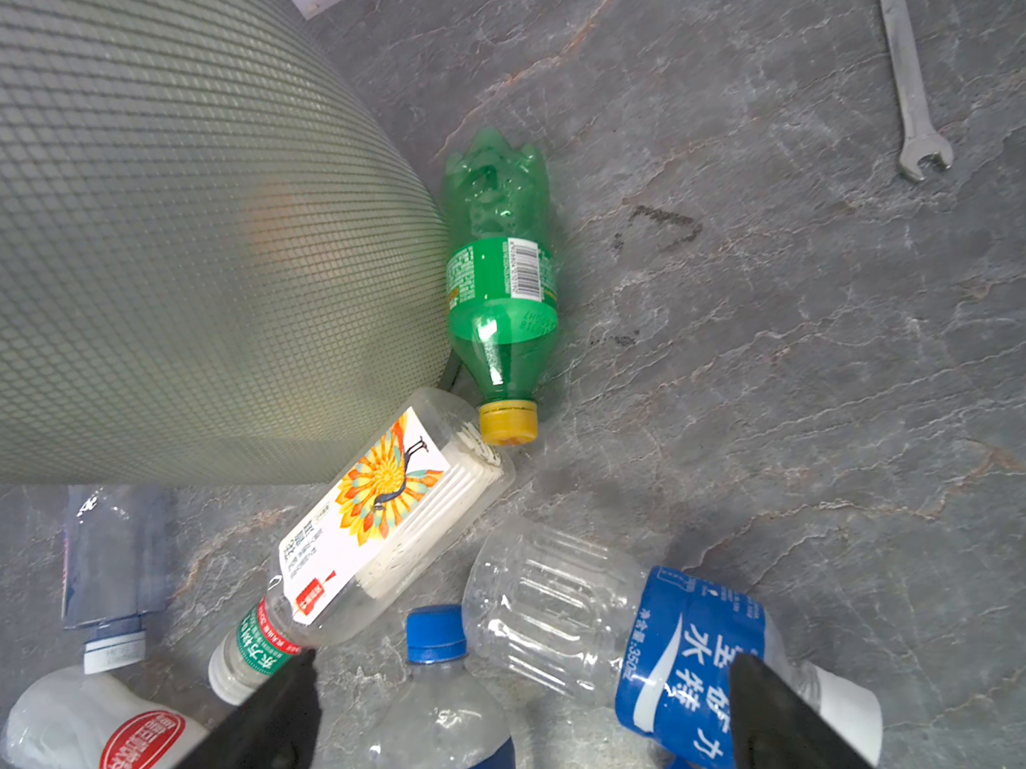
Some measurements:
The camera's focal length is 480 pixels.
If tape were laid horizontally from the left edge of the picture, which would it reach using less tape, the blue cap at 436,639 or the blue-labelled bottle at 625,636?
the blue cap
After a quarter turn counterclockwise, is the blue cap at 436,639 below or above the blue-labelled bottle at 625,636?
below
